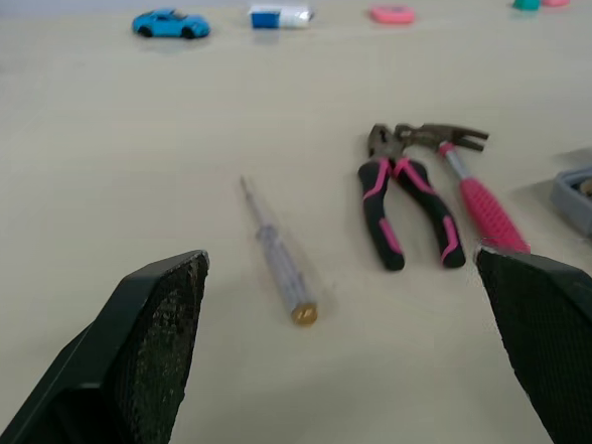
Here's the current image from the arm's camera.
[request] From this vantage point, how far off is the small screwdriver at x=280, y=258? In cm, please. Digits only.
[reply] 22.6
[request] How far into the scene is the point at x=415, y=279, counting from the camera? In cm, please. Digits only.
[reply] 21.8
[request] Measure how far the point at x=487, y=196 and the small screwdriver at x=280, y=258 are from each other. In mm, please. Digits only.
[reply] 140
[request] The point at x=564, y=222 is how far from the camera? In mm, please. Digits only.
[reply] 253
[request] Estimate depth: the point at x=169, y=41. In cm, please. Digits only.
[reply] 54.3
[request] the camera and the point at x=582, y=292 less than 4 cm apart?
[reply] No
